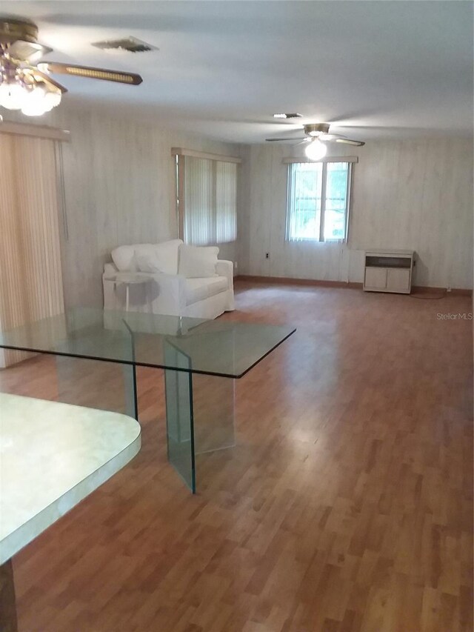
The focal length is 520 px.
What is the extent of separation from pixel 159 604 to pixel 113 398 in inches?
79.7

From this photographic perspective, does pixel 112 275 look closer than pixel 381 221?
Yes

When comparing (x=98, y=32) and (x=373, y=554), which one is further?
(x=98, y=32)

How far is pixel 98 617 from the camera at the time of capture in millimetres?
1873

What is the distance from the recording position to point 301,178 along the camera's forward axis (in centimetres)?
840

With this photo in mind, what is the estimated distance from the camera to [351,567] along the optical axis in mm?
2125

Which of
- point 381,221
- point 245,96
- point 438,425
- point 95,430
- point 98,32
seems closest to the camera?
point 95,430

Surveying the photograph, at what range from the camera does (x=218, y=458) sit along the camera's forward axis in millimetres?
2990

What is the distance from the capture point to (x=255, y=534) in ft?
7.66

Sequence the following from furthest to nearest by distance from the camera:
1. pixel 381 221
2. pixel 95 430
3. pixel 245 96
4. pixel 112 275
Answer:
pixel 381 221 > pixel 112 275 > pixel 245 96 > pixel 95 430

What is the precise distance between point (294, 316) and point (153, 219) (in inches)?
83.2

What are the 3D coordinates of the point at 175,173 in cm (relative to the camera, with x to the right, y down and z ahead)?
(-81, -188, 689)

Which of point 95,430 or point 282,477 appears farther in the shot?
point 282,477

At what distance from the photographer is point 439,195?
25.2 feet

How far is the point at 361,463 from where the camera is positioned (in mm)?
2926

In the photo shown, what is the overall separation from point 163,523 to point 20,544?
157 cm

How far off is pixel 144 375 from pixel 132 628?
2613 millimetres

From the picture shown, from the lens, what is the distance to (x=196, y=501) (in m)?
2.58

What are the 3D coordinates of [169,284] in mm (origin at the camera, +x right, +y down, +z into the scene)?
(-688, -319, 5352)

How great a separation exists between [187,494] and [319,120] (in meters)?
4.18

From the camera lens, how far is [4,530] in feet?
3.08

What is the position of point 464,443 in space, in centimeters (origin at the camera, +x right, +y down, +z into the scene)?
(138, 78, 318)

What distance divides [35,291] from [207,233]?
11.6 feet
